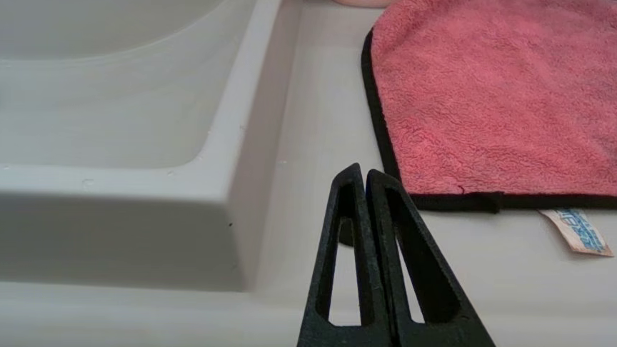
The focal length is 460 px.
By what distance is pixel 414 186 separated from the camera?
237 mm

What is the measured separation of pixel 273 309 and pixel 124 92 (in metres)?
0.270

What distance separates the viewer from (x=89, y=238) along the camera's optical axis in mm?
179

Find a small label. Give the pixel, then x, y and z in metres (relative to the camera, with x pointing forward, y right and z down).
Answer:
(577, 232), at (0.216, 0.132, 0.029)

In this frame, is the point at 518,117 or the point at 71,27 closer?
the point at 518,117

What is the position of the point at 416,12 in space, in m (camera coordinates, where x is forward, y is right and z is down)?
(0.369, 0.087, -0.128)

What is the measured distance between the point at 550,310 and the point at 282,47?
0.218m

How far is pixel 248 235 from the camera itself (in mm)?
194

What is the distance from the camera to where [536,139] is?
0.885 ft

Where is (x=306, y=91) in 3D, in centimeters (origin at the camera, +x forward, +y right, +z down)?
(31.6, -0.1, -5.5)

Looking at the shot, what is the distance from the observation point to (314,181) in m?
0.251

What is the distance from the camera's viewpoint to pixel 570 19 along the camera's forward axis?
15.58 inches

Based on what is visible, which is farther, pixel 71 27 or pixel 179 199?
pixel 71 27

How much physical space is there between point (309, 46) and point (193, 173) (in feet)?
0.696

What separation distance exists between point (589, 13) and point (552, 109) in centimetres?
17.5

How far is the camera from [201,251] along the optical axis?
0.181m

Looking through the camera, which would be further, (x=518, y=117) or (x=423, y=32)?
(x=423, y=32)

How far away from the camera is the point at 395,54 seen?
1.137 feet
